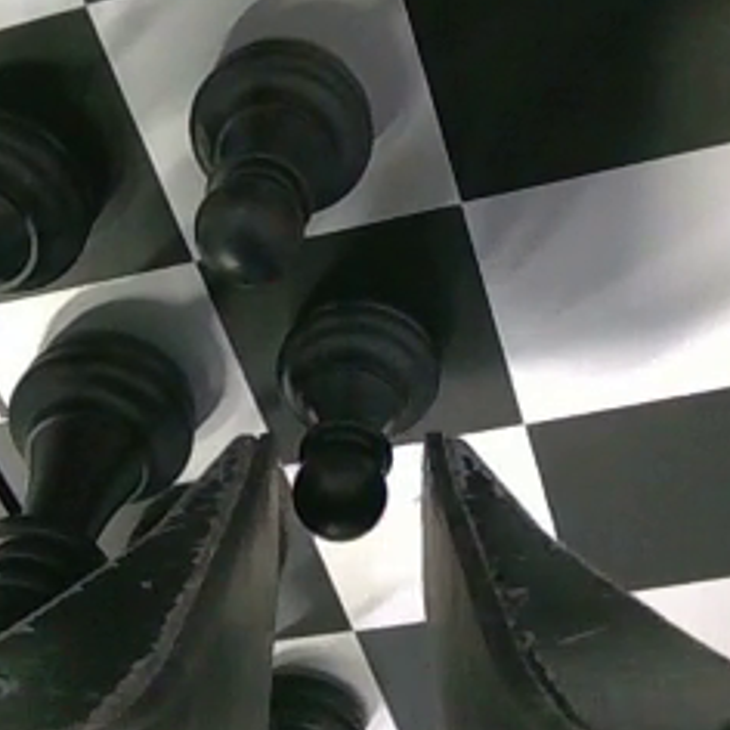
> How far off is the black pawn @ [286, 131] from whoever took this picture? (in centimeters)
around 13.3 centimeters
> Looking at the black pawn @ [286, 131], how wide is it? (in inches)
around 0.7 inches
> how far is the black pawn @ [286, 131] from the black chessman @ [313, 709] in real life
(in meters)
around 0.107 meters
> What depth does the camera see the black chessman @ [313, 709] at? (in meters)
around 0.198 meters
